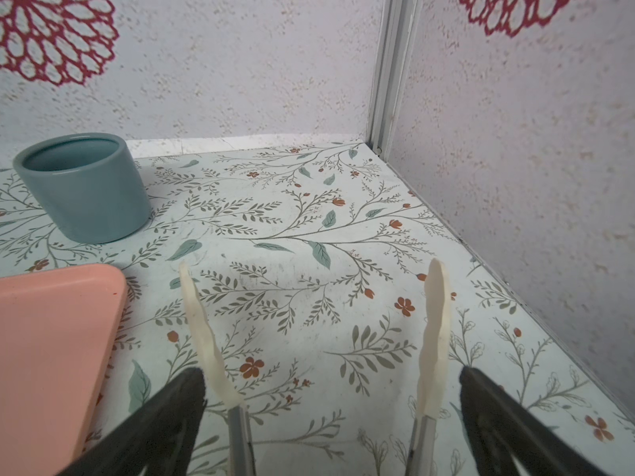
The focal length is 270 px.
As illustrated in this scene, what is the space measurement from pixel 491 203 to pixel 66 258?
439 millimetres

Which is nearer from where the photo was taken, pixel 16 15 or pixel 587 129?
pixel 587 129

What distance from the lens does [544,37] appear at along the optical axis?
0.732 ft

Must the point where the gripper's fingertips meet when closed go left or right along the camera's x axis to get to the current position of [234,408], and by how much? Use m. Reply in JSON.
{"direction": "left", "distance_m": 0.054}

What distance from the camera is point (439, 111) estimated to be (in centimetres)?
35.2

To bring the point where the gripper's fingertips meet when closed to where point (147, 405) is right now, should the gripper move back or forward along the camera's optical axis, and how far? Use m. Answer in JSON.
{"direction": "back", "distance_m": 0.019}

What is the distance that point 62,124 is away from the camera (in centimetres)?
38.6

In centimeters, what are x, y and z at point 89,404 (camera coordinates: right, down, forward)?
(-12.7, 8.7, 15.9)

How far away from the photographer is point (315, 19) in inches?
15.01

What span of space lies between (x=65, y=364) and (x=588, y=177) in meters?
0.414

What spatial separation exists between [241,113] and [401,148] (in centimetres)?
27.4

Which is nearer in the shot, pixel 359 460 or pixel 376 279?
pixel 359 460

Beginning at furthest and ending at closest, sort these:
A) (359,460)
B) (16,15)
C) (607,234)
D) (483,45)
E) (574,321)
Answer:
(16,15)
(483,45)
(574,321)
(607,234)
(359,460)

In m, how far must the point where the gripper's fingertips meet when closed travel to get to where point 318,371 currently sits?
0.097

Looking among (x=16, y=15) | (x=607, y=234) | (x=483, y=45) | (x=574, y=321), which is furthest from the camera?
(x=16, y=15)

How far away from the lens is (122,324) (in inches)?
8.19

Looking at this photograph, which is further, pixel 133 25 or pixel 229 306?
pixel 133 25

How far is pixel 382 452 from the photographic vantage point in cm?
15.4

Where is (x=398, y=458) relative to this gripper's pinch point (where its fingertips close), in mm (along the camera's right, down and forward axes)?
(42, 69, 56)

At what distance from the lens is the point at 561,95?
0.220m

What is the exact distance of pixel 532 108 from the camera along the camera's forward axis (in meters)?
0.244

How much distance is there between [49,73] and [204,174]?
0.217 metres

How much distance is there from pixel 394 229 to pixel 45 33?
462 mm

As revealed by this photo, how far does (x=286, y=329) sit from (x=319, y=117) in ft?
1.231

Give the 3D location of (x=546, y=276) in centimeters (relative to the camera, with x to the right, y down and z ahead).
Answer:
(23.4, 3.7, 25.8)

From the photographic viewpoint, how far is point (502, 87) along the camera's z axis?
266 millimetres

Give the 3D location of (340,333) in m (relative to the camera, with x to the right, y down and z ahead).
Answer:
(0.018, 0.068, 0.205)
